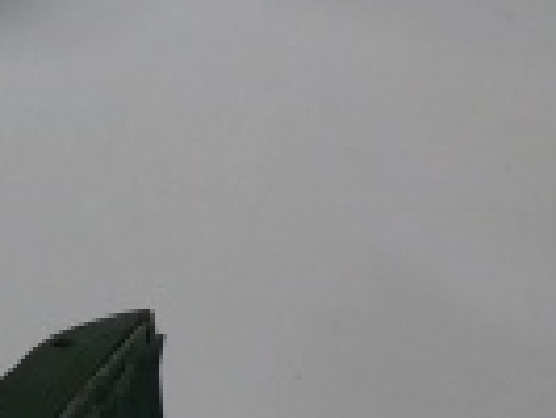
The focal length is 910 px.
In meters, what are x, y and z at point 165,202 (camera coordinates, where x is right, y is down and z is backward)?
(-0.027, -0.001, -0.231)

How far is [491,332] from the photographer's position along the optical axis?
17.3 centimetres

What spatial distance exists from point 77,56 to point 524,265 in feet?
0.51

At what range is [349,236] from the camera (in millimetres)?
201

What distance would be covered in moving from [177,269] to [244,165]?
3.1cm

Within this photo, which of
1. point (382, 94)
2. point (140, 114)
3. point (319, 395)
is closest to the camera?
point (319, 395)

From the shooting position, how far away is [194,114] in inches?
9.65

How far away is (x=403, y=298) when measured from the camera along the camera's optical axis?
18.7 centimetres

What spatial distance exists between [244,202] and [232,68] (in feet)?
0.15

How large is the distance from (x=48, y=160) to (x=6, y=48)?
0.06 m

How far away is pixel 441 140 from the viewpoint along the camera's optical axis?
0.21 metres

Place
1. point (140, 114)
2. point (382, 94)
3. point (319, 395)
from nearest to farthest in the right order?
point (319, 395) < point (382, 94) < point (140, 114)

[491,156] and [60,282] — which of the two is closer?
[491,156]

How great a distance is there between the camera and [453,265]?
186 mm

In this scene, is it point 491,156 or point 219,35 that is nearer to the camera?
point 491,156

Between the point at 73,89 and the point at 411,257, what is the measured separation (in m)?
0.12

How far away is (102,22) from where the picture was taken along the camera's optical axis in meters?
0.28

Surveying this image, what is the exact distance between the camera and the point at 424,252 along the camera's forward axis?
0.19 meters

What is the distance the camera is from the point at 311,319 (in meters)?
0.19

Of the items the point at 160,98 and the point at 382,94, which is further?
the point at 160,98

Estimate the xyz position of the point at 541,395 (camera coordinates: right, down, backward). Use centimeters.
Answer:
(4.9, 3.4, -16.2)

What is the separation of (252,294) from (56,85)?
10.5cm

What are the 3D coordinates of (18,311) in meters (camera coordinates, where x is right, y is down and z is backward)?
(-0.062, 0.025, -0.231)
